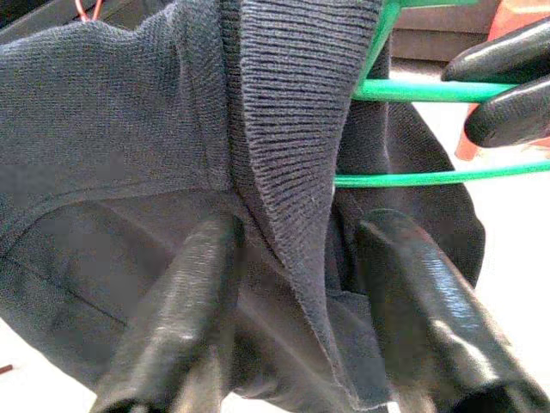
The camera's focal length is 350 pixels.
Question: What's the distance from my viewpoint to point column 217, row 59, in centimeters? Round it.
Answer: roughly 8 centimeters

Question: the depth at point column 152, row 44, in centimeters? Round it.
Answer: roughly 8 centimeters

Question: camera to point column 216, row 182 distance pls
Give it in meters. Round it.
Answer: roughly 0.10 meters

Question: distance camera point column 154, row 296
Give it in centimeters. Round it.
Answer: roughly 6 centimeters

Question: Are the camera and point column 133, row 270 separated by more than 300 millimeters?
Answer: no

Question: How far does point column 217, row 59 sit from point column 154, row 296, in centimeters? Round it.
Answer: roughly 5 centimeters

